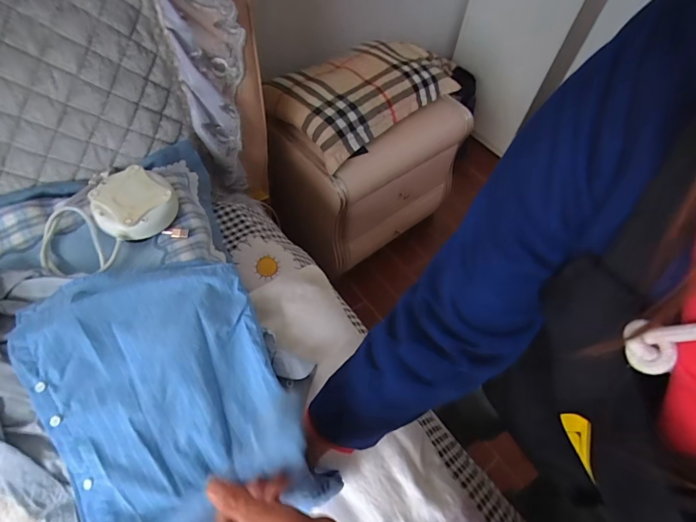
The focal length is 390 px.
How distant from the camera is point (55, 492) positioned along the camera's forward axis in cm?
46.1

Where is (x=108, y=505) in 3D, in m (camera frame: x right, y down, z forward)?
(-0.275, 0.281, 0.452)

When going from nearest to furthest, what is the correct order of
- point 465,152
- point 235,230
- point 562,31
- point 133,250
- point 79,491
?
point 79,491, point 133,250, point 235,230, point 465,152, point 562,31

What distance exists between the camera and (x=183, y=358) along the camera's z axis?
20.24 inches

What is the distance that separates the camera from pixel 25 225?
1.974 feet

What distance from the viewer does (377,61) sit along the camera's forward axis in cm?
105.2

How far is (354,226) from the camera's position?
1131 millimetres

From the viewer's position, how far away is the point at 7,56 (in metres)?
0.547

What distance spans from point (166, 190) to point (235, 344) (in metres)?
0.275

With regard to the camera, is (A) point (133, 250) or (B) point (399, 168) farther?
(B) point (399, 168)

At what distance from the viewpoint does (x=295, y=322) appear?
606 millimetres

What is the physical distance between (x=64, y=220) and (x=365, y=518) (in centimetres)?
61.9

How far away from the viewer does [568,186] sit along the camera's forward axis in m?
0.207

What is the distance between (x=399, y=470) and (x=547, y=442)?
218 mm

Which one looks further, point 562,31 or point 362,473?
point 562,31

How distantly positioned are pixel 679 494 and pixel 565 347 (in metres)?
0.094

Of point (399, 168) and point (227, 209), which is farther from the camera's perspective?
point (399, 168)

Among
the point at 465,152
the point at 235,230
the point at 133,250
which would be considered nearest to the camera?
the point at 133,250

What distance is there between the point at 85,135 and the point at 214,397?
47.6cm

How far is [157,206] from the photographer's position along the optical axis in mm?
610

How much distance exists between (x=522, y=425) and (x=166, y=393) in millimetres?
484

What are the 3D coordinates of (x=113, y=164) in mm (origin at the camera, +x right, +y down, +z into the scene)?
(-409, -168, 687)

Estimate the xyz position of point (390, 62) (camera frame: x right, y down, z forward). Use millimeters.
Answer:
(114, -539, 1066)
